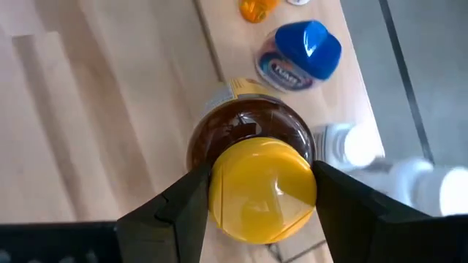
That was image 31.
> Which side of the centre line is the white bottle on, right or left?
right
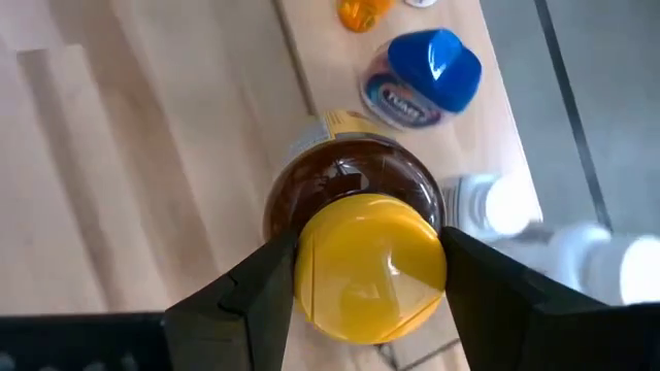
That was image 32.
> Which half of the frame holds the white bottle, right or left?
right
